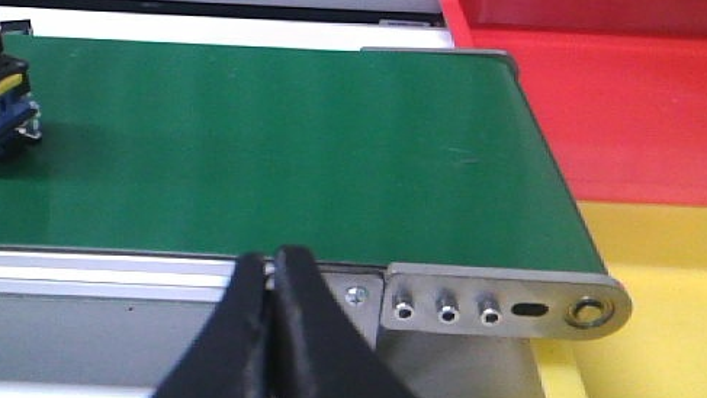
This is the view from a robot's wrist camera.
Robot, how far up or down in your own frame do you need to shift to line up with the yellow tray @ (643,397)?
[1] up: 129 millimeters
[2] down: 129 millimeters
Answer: 2
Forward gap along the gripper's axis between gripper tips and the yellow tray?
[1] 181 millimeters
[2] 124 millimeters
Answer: 2
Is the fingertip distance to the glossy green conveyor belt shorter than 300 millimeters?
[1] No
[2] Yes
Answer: 2
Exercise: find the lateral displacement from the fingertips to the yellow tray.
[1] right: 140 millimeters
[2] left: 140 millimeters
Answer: 1
